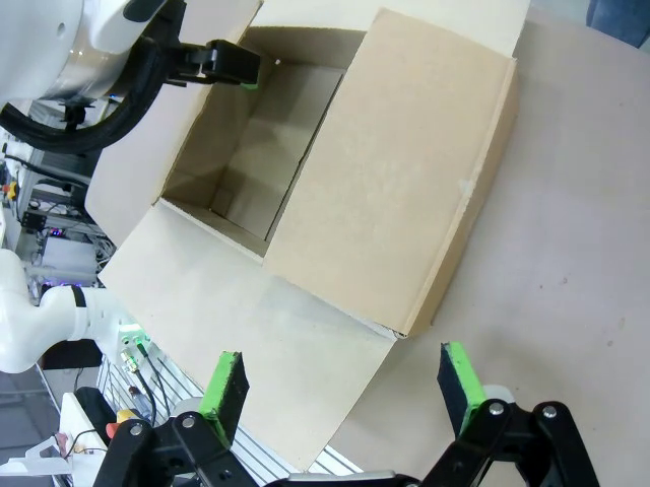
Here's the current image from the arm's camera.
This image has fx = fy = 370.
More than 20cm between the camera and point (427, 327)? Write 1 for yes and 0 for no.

1

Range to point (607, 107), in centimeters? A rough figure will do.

It's 29cm away.

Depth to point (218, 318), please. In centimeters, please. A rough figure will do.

32cm.

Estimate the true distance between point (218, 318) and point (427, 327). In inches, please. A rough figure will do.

Close to 8in.

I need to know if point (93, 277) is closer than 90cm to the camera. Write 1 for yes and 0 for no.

0

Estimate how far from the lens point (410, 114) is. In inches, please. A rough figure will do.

About 10in.

